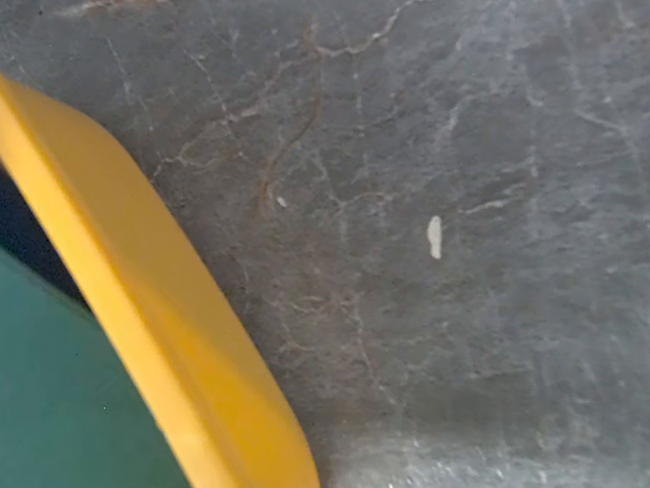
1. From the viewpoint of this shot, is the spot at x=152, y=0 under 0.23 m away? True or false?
True.
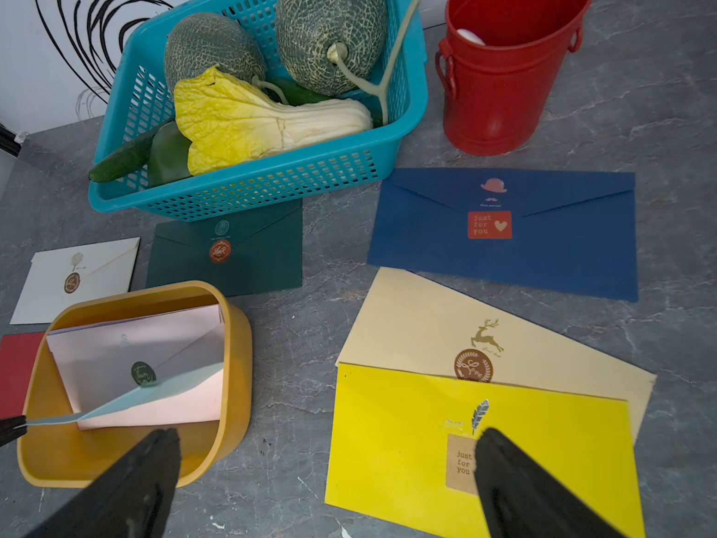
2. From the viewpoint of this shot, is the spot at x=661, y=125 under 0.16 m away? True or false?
False.
